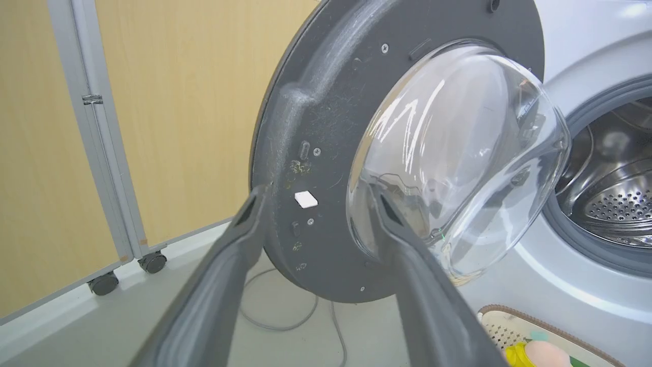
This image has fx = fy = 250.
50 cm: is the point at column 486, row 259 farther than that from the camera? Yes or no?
no
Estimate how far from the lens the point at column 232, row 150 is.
about 76.3 cm
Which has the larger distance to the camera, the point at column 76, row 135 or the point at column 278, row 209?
the point at column 76, row 135
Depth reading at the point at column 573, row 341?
about 46.2 cm
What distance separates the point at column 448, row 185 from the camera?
about 26.6 cm
